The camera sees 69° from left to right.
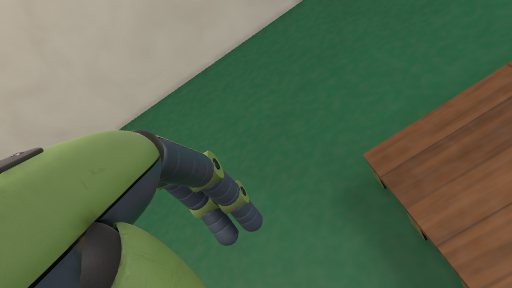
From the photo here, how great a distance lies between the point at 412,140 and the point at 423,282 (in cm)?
44.0

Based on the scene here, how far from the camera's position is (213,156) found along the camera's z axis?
18.8cm

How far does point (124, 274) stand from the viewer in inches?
2.89

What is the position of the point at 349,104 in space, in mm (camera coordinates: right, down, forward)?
(430, -182, 1700)

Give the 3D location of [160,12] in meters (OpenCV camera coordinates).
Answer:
(-0.605, -0.833, 2.342)

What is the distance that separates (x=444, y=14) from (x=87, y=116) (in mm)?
2300

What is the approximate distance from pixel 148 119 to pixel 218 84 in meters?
0.590

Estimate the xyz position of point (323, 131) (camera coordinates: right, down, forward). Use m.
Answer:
(0.306, -0.057, 1.678)

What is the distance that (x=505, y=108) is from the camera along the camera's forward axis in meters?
1.123

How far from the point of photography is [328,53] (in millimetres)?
2023

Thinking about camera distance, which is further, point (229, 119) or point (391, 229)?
point (229, 119)

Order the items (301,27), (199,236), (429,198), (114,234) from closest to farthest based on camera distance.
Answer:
(114,234) → (429,198) → (199,236) → (301,27)

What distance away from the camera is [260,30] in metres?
2.590

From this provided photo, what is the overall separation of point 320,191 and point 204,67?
1514 millimetres

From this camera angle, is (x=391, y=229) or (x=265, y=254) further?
(x=265, y=254)

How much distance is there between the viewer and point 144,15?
232.7cm

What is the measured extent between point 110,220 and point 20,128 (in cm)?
292.6

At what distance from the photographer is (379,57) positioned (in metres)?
1.795

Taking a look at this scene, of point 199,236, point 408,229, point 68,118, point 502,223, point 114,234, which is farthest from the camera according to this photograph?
point 68,118

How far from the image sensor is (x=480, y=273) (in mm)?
892

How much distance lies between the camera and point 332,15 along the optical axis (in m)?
2.240

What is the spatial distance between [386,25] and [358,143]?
0.767 meters

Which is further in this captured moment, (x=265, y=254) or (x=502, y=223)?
(x=265, y=254)
